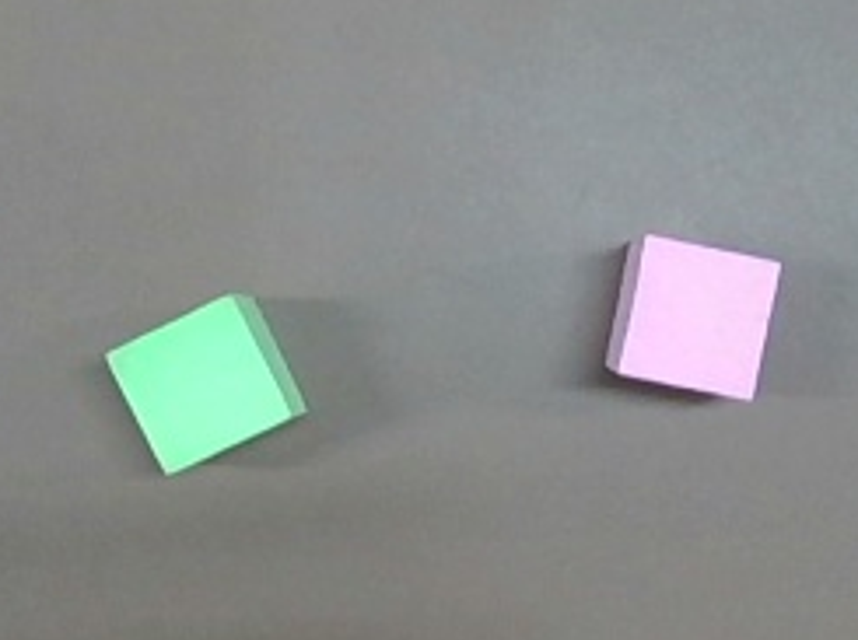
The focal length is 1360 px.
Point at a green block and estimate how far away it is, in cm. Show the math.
Position in the image: (204, 386)
Opposite edges: (134, 418), (279, 349)
Span in the image = sqrt((279 - 134)**2 + (418 - 349)**2) = 161 px
Actual span ~ 6.8 cm
Distance = focal length * actual span / span in the image = 1360 * 6.8 / 161 = 57.4 cm
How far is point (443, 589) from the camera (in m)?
0.638
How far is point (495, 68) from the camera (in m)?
0.620
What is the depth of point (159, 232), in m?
0.628
